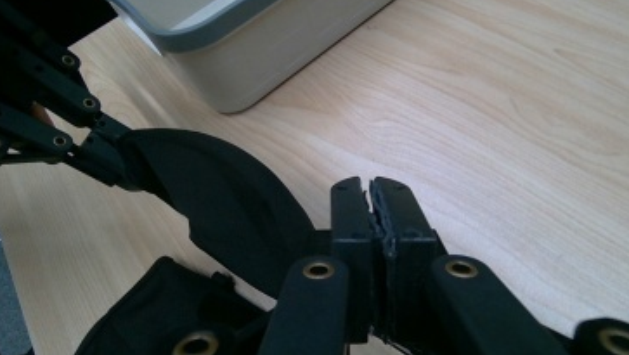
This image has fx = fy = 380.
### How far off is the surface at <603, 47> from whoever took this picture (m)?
0.275

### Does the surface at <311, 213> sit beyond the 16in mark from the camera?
Nope.

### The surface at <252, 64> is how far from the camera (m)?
0.296

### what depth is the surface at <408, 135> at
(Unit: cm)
27.4

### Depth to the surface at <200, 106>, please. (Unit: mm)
346

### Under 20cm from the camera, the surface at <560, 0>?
Nope.

